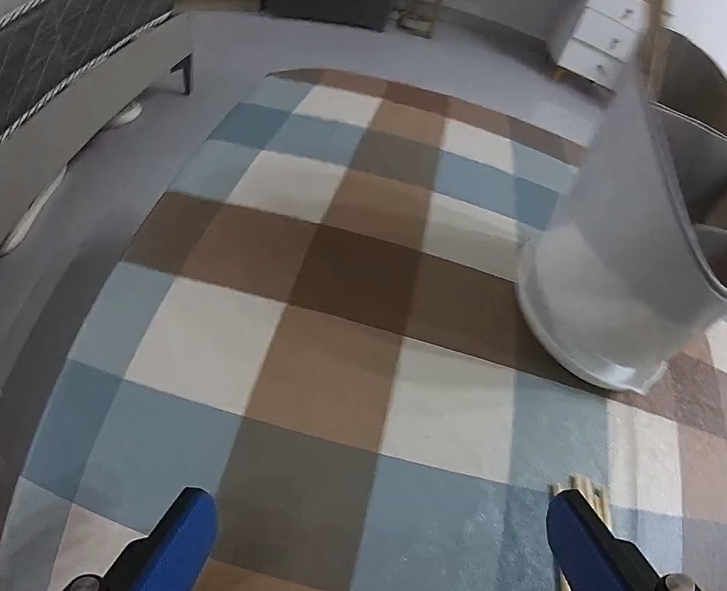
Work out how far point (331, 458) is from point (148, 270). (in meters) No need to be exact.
0.14 meters
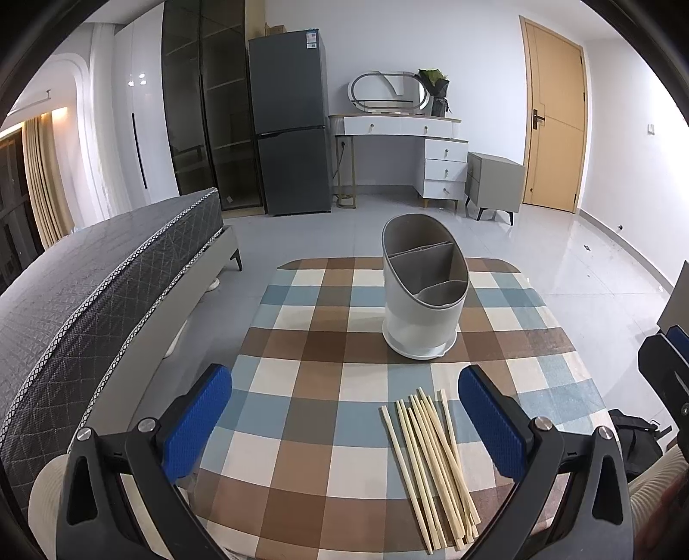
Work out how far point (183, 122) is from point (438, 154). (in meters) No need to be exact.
1.97 meters
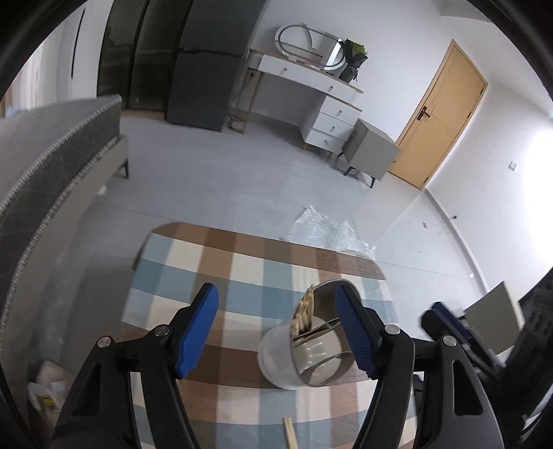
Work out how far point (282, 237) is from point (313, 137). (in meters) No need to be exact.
1.10 meters
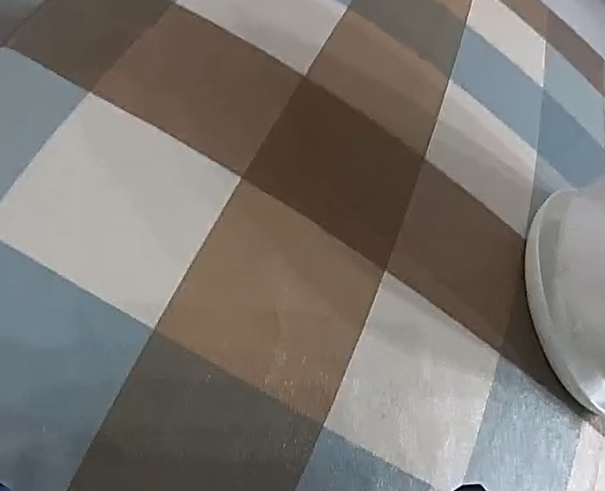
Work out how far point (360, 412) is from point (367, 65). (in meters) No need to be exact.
0.16 meters
